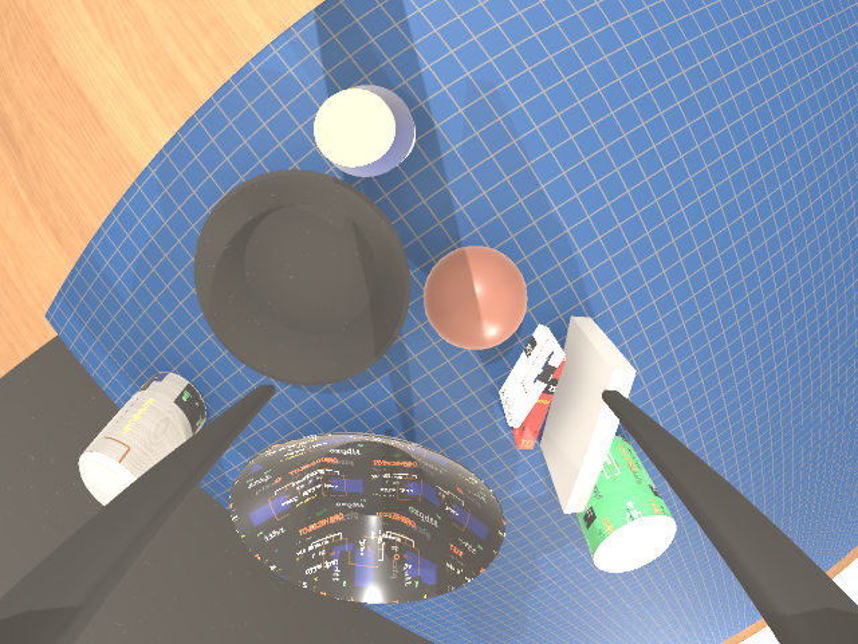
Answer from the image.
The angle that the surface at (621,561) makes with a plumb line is 90 degrees.
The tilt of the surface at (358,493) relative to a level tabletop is 0 degrees.
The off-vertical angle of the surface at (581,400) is 0 degrees.
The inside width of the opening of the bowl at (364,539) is 22 centimeters.
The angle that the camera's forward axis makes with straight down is 24 degrees.
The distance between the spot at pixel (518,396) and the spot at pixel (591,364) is 6 centimeters.
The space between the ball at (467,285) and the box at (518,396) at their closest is 3 centimeters.
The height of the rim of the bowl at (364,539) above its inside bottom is 7 centimeters.
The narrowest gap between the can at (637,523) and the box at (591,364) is 2 centimeters.
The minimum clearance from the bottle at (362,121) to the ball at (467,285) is 6 centimeters.
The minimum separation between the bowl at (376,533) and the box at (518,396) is 4 centimeters.
